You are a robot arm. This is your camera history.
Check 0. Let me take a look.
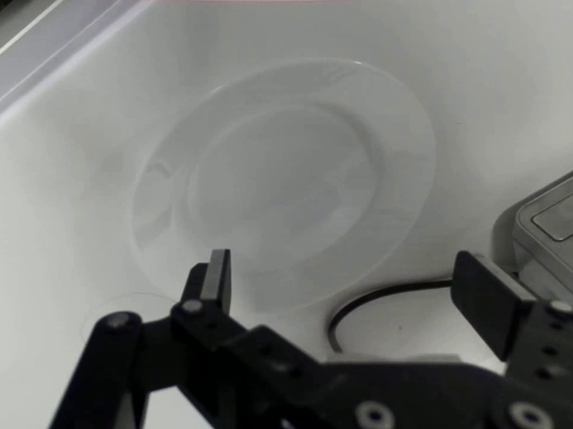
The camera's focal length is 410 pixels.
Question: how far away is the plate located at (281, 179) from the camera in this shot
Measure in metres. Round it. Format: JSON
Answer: {"estimate_m": 0.25}

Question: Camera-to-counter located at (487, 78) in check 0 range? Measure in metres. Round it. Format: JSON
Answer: {"estimate_m": 0.25}

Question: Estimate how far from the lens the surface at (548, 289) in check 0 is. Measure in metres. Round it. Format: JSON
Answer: {"estimate_m": 0.33}

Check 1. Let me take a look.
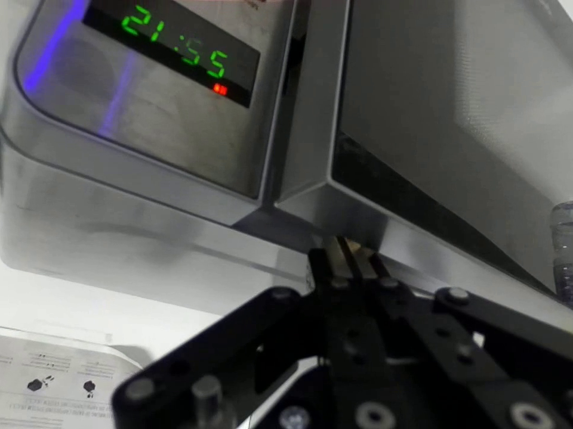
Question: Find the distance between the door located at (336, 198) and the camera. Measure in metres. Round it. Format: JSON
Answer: {"estimate_m": 0.12}

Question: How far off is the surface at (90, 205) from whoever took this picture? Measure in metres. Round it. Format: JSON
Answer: {"estimate_m": 0.15}

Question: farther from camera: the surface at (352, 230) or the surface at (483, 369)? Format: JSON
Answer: {"estimate": "surface at (352, 230)"}

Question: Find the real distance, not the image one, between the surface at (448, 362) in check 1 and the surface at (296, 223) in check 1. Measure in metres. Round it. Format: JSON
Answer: {"estimate_m": 0.07}

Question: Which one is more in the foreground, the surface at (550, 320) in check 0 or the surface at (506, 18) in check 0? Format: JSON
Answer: {"estimate": "surface at (550, 320) in check 0"}

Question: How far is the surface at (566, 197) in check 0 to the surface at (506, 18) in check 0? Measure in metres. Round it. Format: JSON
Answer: {"estimate_m": 0.15}

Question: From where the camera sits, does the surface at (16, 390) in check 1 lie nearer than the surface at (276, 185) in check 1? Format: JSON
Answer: {"estimate": false}

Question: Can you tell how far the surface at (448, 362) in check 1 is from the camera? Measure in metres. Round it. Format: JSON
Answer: {"estimate_m": 0.09}

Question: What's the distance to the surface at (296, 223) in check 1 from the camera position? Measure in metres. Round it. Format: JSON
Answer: {"estimate_m": 0.14}

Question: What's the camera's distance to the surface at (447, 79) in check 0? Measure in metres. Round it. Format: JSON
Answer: {"estimate_m": 0.24}

